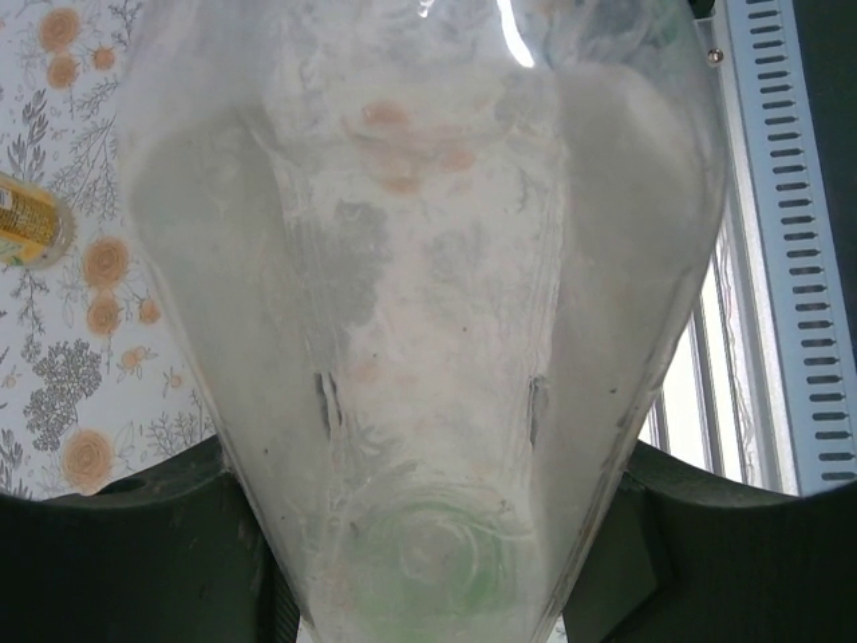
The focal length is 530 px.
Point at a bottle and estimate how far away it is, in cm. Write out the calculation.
Location: (36, 224)
Edge pixels: (37, 186), (37, 267)
Span in pixels = 267 − 186 = 81 px
Actual span ≈ 6.1 cm
Distance = focal length × actual span ÷ span in pixels = 530 × 6.1 ÷ 81 = 39.9 cm
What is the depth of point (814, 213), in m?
0.325
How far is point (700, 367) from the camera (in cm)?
32.4
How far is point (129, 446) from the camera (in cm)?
37.7
